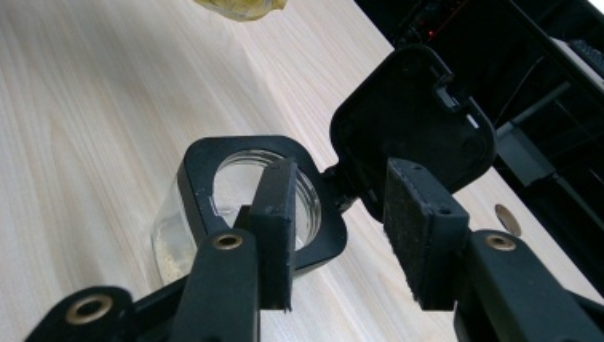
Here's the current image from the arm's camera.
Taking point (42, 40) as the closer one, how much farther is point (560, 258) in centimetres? 23.8 centimetres
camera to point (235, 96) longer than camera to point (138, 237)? yes
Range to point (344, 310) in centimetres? 25.3 centimetres
